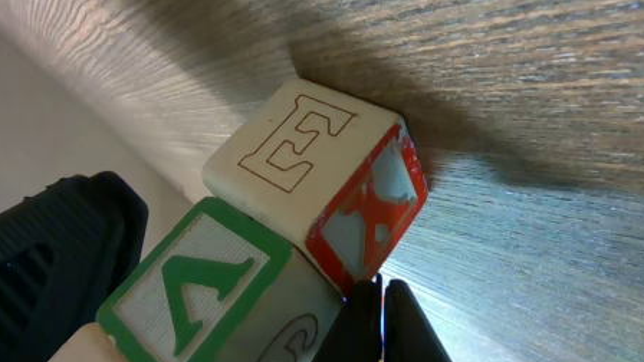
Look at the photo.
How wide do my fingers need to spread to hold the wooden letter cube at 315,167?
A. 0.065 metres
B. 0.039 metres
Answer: B
